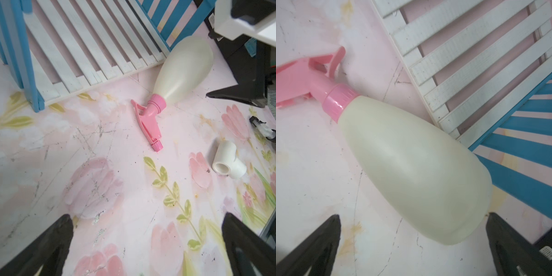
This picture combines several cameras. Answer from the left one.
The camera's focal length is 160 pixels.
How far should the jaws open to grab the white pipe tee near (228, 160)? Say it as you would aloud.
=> Sixty-one millimetres
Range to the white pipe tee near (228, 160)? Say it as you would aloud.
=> Two hundred ninety-seven millimetres
